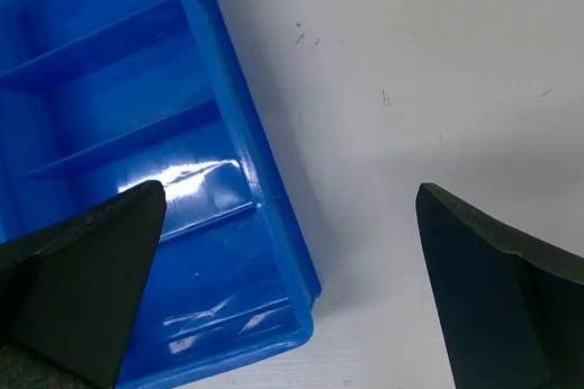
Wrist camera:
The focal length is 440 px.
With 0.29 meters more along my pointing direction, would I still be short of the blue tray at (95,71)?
No
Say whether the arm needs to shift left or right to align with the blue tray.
Left
